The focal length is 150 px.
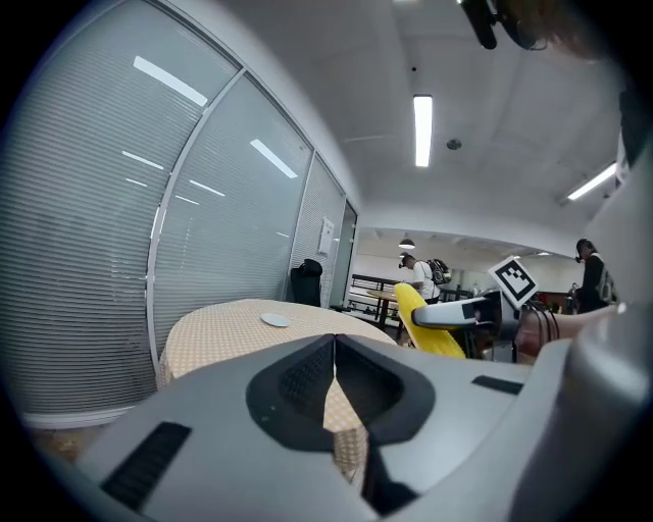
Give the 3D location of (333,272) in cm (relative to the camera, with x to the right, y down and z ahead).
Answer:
(8.1, 20.3, 242.8)

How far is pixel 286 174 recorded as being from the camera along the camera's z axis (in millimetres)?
1250

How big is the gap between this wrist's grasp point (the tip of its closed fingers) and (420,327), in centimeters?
12.9

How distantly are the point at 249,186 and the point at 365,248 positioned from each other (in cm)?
313.3

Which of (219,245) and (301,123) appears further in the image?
(301,123)

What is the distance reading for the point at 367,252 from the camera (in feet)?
12.117

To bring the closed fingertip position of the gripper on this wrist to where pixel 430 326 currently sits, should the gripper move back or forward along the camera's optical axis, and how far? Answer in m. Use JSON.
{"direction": "forward", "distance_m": 0.045}

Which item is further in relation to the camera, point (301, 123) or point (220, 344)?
point (301, 123)

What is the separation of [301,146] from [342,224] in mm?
1618

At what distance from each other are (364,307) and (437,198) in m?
2.888

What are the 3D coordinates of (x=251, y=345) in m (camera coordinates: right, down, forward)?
(-0.268, 0.299, 0.467)

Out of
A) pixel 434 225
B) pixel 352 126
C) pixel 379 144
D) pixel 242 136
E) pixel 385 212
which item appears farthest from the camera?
pixel 385 212

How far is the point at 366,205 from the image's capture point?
10.903ft

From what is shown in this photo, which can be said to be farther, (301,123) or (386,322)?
(386,322)

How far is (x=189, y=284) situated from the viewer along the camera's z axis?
68.2cm

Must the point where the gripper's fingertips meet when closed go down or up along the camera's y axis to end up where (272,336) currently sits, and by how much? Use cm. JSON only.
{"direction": "down", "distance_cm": 25.7}

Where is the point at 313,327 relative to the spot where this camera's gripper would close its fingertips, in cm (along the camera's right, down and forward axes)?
(-8.0, 28.8, 62.3)

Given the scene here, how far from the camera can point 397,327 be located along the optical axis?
2.644 metres

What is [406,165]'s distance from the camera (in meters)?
2.580

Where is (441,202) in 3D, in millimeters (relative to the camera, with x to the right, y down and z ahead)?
(2321, -1185, 2636)

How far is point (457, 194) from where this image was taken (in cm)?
247.0

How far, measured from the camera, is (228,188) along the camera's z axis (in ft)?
2.678

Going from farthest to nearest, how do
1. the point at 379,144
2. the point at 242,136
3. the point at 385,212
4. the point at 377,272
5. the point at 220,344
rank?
the point at 377,272 → the point at 385,212 → the point at 379,144 → the point at 242,136 → the point at 220,344

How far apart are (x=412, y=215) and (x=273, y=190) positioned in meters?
2.816

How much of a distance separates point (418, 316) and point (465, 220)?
11.706 ft

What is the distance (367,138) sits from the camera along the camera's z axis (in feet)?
6.232

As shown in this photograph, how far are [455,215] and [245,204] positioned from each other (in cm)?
352.5
